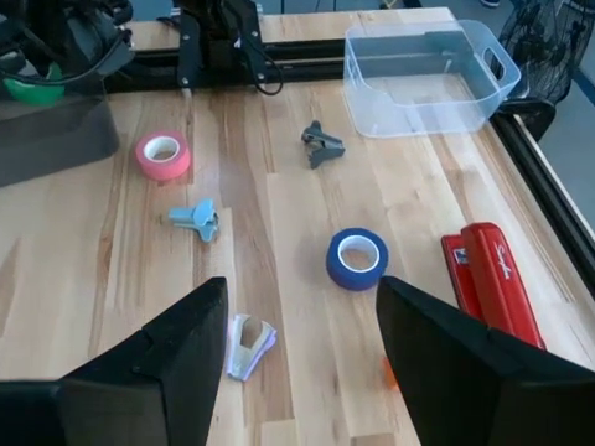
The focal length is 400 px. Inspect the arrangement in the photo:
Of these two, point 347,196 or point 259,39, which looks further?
point 259,39

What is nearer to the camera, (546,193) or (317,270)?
(317,270)

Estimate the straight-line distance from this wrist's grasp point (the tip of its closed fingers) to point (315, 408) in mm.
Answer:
284

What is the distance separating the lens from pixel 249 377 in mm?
363

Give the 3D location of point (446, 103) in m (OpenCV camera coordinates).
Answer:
(0.186, -0.150, 0.514)

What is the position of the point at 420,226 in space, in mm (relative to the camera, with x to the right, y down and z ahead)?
(140, 4, 470)

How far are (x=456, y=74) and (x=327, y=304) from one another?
1.427ft

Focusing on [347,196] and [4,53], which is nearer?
[4,53]

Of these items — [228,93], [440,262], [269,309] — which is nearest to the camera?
[269,309]

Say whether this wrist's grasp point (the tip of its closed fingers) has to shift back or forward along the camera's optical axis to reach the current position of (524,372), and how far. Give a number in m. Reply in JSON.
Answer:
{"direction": "back", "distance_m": 0.049}

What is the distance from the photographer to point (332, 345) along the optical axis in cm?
38.6

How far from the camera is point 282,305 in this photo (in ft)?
1.325

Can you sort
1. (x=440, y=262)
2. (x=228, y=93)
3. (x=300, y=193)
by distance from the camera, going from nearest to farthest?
1. (x=440, y=262)
2. (x=300, y=193)
3. (x=228, y=93)

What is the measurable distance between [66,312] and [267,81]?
406 mm

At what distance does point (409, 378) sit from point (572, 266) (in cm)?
45.5

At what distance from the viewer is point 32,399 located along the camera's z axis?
0.108ft

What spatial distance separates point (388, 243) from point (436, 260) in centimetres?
5.4

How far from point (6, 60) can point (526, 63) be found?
1.808 metres

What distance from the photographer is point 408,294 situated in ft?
0.308

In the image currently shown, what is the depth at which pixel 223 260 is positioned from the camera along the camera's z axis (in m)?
0.426

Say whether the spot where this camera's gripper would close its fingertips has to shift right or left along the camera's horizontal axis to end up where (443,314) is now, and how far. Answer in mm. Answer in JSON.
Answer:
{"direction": "right", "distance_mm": 27}

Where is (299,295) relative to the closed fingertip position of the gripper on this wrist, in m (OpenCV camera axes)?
(-0.001, 0.055, 0.302)

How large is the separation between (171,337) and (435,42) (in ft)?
2.216

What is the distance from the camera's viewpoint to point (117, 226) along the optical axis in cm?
44.1

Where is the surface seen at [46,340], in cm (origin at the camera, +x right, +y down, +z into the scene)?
(-24.2, 11.3, 36.5)

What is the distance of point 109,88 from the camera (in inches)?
22.20

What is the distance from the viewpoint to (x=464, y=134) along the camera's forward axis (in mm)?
560
